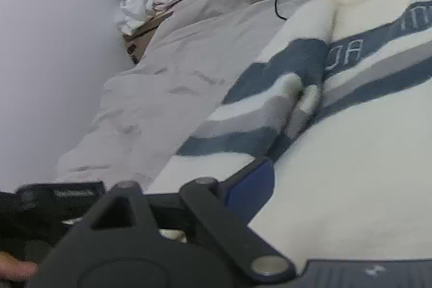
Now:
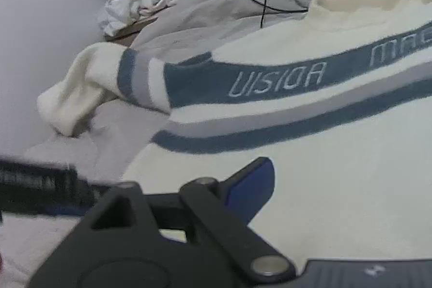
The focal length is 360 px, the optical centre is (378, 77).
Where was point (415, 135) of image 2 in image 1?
[427, 103]
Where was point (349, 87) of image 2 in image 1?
[364, 61]
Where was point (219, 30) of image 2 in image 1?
[234, 17]
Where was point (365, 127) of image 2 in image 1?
[380, 99]
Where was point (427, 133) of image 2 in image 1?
out of view
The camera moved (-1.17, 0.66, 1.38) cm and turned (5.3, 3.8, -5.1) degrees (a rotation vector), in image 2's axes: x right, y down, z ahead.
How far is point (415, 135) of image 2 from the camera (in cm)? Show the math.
Same point in image 1: (427, 103)
Lens distortion: small
Corrected for the turn = (427, 103) rotated by (-5.3, -3.8, 5.1) degrees = (399, 140)
Parallax in x = 399 - 415 = -16 px
Pixels from centre = 399 - 378 = 21 px
Depth = (focal length × move right - pixels from centre × move ahead) / parallax = (360 × (-1.17) - 21 × 1.38) / (-16) = (-421.2 - 28.98) / (-16) = -450.18 / (-16) = 28.1 cm
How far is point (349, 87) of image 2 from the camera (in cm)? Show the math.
Same point in image 1: (364, 61)
Lens distortion: small
Corrected for the turn = (364, 61) rotated by (-5.3, -3.8, 5.1) degrees = (340, 92)
Parallax in x = 340 - 349 = -9 px, too small to triangulate
Estimated depth ≈ 38.8 cm
